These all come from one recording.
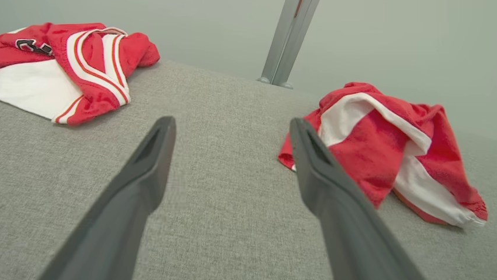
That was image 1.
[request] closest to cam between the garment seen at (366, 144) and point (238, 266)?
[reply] point (238, 266)
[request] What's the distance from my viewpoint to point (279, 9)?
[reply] approx. 65.8 centimetres
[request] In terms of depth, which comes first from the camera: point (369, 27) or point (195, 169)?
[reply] point (195, 169)
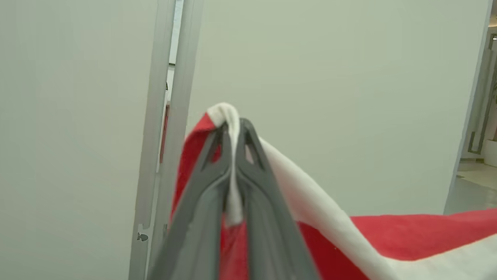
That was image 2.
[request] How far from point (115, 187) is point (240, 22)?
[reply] approx. 41.0 centimetres
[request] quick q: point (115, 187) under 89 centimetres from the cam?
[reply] yep
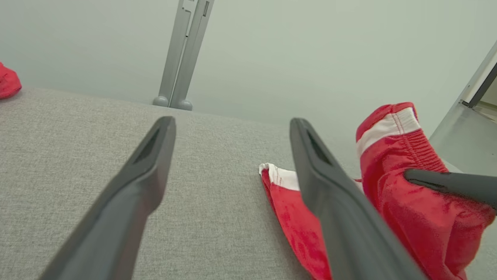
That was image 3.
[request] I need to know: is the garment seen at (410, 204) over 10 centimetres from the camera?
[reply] yep
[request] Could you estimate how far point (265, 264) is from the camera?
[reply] approx. 25.2 centimetres
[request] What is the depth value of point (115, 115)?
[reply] approx. 36.0 centimetres
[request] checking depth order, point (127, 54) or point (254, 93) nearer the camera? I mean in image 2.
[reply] point (127, 54)
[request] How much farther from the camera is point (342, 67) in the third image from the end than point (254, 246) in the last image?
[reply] 48.5 centimetres
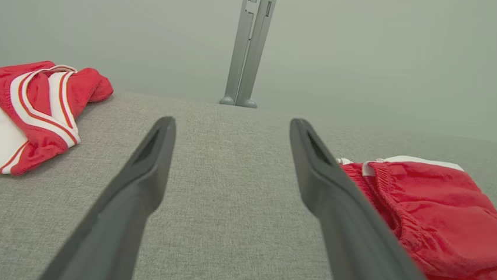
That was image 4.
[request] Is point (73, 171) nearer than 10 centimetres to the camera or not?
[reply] nope
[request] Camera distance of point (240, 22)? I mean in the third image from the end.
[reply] approx. 57.1 centimetres
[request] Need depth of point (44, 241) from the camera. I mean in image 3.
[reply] approx. 19.7 centimetres
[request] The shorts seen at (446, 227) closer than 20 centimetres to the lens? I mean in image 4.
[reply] nope
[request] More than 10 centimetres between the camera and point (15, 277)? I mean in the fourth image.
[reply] yep
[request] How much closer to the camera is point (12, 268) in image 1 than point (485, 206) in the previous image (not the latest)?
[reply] 5.1 centimetres
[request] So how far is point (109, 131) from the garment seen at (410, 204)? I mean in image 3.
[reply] approx. 30.8 centimetres
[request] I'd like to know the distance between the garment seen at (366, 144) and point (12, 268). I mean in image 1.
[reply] approx. 27.1 centimetres
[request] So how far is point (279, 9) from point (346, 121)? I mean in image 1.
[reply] approx. 48.6 centimetres
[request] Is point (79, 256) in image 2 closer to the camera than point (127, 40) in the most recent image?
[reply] yep
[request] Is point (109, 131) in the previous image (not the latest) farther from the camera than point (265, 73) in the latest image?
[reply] nope
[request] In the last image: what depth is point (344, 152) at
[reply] approx. 39.8 centimetres
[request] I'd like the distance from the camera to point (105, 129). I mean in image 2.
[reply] approx. 50.0 centimetres
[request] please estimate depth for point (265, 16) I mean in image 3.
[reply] approx. 68.8 centimetres
